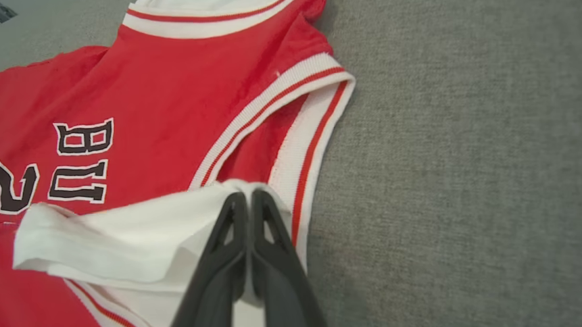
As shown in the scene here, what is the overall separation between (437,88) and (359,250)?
75mm

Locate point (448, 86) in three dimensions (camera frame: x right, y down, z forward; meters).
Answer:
(0.064, -0.031, 0.148)

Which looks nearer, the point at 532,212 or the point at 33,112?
the point at 532,212

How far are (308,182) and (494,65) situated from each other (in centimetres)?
8.6

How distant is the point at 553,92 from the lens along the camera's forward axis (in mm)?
134

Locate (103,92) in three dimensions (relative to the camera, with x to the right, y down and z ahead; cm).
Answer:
(-13.0, -5.0, 21.6)

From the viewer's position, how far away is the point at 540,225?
0.118 m

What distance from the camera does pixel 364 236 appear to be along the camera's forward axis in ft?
0.436

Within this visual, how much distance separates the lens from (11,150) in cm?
22.5

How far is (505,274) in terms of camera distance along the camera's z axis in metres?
0.116

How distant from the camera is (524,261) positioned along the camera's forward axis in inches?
4.54

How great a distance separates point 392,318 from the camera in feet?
0.392

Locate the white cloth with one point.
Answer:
(121, 246)

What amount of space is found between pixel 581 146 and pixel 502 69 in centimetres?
4.0

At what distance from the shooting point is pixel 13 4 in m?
0.805

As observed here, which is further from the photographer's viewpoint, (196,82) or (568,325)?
(196,82)

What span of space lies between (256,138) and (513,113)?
99 millimetres

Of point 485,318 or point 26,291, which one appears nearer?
point 485,318
